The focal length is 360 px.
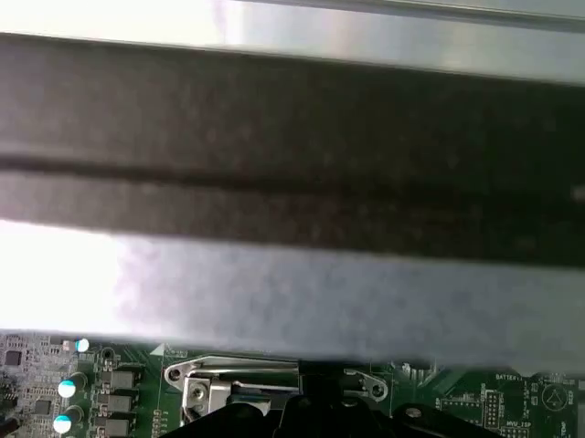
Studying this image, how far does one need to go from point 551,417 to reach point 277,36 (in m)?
0.237

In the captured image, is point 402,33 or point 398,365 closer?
point 398,365

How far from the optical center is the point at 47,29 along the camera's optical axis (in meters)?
0.197

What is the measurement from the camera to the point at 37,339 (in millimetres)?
166

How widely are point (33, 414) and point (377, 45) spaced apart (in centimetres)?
25.1

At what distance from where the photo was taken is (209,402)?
0.158 metres

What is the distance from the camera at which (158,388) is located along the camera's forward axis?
6.51 inches

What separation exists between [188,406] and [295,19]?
202 millimetres

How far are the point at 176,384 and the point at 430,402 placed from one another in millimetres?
118

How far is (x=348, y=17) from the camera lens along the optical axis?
19.5 centimetres

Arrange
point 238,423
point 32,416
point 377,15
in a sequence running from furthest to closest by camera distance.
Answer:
1. point 377,15
2. point 32,416
3. point 238,423

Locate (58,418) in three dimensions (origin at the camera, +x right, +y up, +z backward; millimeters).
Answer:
(-102, -84, -155)

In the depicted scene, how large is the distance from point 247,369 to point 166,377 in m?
0.037

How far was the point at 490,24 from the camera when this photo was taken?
196 mm

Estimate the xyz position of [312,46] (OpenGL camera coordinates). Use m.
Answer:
(0.011, 0.098, -0.198)

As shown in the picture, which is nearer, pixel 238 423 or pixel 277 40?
pixel 238 423

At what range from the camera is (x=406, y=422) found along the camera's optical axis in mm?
130

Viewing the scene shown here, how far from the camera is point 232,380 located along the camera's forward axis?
0.533 ft

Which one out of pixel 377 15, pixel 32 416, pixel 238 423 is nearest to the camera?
pixel 238 423

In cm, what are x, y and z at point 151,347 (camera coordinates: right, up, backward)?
(-6.5, -5.7, -16.6)

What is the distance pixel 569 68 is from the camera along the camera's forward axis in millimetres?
195

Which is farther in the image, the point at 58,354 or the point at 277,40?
the point at 277,40

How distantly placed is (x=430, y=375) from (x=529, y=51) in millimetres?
180
